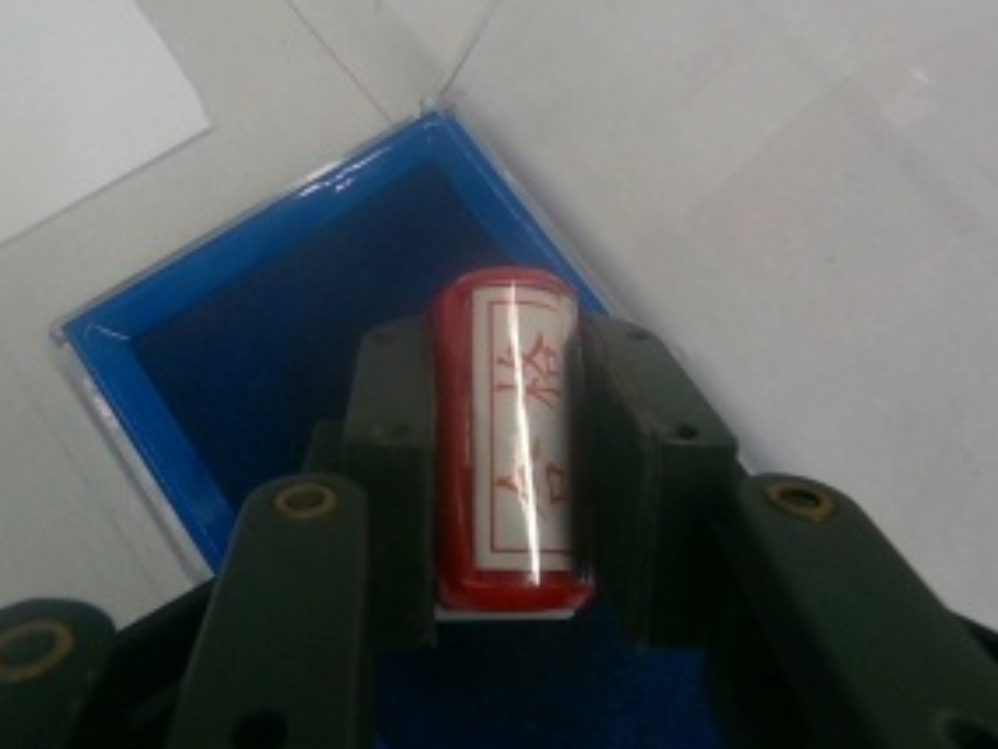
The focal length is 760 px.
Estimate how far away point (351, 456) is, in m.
0.08
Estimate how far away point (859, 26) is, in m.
0.19
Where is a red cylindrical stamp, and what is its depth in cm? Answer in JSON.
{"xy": [513, 572], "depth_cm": 8.6}
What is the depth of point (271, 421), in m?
0.13
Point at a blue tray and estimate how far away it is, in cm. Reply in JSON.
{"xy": [211, 348], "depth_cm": 13.3}
